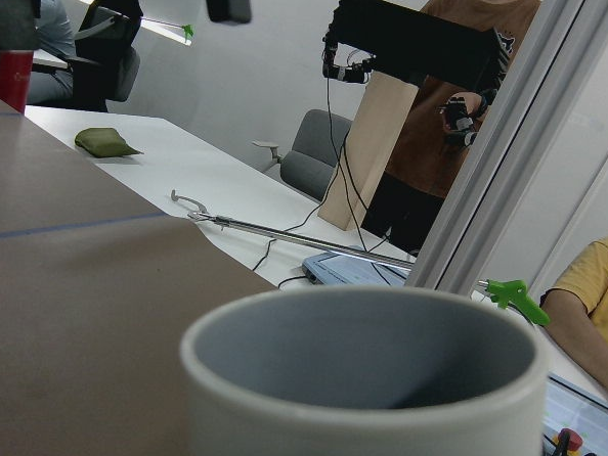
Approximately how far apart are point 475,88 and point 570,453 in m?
0.733

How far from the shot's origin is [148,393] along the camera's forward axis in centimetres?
38.6

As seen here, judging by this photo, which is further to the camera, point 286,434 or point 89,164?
point 89,164

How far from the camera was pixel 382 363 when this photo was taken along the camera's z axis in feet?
0.509

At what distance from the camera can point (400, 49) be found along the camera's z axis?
109.2cm

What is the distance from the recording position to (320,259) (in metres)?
0.933

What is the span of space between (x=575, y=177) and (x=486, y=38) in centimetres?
136.3

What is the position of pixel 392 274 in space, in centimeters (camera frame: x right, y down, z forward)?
(18.4, 9.7, 98.1)

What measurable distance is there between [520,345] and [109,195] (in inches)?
26.46

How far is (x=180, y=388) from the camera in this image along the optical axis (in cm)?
40.2

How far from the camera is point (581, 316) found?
1041 mm

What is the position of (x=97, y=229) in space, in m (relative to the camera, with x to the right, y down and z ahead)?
(-0.258, 0.002, 0.598)

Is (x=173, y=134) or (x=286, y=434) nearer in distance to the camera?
(x=286, y=434)

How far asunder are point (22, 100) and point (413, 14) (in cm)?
91.3

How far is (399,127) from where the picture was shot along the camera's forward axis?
3.887 ft

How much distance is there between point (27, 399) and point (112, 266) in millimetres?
208

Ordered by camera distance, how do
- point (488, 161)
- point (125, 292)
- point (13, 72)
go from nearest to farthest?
point (488, 161), point (125, 292), point (13, 72)

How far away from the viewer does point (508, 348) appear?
0.132 metres

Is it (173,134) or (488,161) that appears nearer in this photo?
(488,161)

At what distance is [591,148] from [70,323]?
86.55 inches

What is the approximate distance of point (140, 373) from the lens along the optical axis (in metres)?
0.402

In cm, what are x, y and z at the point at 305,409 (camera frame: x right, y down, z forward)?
(0.0, 3.5, 9.1)

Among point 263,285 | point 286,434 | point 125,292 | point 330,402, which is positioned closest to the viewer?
point 286,434
